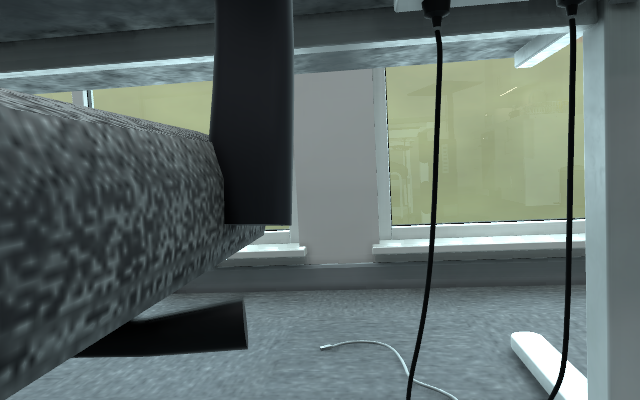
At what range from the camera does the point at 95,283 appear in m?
0.121

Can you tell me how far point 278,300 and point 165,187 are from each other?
1.483 metres

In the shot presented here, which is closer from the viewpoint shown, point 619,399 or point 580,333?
point 619,399

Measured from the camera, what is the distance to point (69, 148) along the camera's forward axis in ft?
0.391

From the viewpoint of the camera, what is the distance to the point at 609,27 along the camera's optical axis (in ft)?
2.005

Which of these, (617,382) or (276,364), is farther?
(276,364)

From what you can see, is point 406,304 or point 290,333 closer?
point 290,333

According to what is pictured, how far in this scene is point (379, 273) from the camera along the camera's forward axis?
1.675 meters

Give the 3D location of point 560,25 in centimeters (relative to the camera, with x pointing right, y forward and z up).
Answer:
(34.3, 63.3, 24.9)

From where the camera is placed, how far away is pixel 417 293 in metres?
1.596

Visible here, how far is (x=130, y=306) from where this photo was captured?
14.2 centimetres

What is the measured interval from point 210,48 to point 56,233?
2.096ft

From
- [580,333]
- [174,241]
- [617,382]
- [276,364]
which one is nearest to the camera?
[174,241]

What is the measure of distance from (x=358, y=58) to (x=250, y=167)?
0.811m

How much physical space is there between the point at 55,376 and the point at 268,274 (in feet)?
2.629

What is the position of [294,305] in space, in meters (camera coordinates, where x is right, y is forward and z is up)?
(-0.088, 1.529, -0.364)

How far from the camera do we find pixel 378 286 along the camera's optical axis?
1.679 meters

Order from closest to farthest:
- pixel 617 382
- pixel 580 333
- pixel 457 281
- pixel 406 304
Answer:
pixel 617 382
pixel 580 333
pixel 406 304
pixel 457 281

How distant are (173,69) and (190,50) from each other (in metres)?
0.328

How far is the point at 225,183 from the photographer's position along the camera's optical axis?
23.2 centimetres

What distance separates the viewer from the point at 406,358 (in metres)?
1.059

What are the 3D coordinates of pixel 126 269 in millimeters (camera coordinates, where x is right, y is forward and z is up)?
(-60, 136, -21)

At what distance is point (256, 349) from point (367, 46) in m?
0.825
